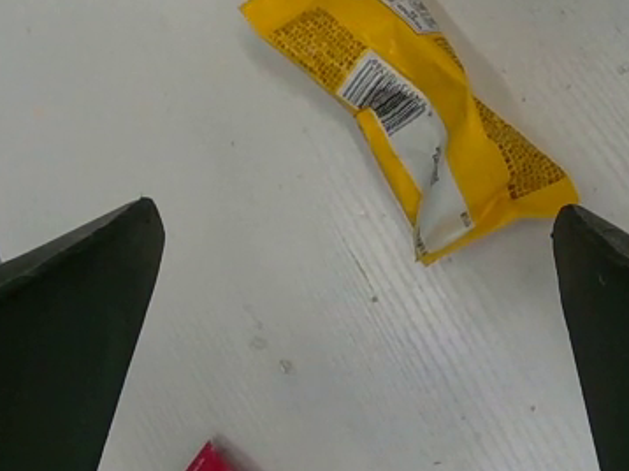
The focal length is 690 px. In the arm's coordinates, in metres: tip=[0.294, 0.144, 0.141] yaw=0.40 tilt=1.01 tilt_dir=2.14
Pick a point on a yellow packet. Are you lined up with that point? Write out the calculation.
Yellow packet: at (347, 14)
Spot straight below the gripper: (435, 218)
Gap right in the picture ≈ -0.034 m
Gap up in the picture ≈ 0.075 m
Picture right, in the arm's axes = (cos(yaw), sin(yaw)) = (cos(0.40), sin(0.40)) = (0.921, 0.389)
Picture up, in the arm's axes = (-sin(yaw), cos(yaw)) = (-0.389, 0.921)
Move = gap right × picture right + gap up × picture up = -0.034 × (0.921, 0.389) + 0.075 × (-0.389, 0.921) = (-0.060, 0.056) m
New position = tip + move = (0.294, 0.144) + (-0.060, 0.056) = (0.234, 0.200) m
Length of the move = √((-0.060)² + 0.056²) = 0.082 m
Lined up (within 0.02 m)? 0.082 ≥ 0.02, so no
